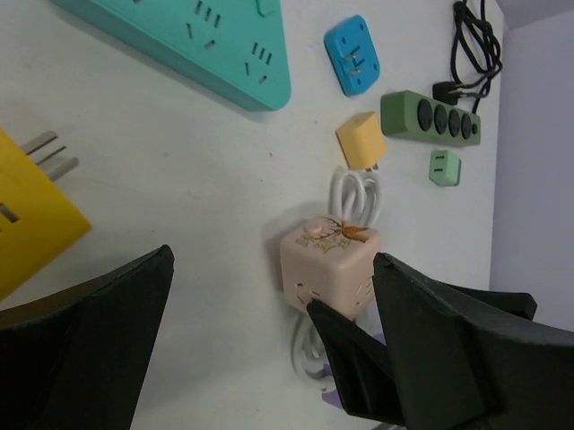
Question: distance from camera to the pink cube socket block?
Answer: The distance from the camera to the pink cube socket block is 22.9 centimeters.

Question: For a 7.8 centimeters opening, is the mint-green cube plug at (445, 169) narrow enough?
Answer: Yes

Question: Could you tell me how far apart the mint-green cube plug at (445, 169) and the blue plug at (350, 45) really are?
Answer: The mint-green cube plug at (445, 169) and the blue plug at (350, 45) sit about 23.4 centimeters from each other.

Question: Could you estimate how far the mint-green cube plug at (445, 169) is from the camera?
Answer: Looking through the camera, the mint-green cube plug at (445, 169) is about 47.1 centimeters away.

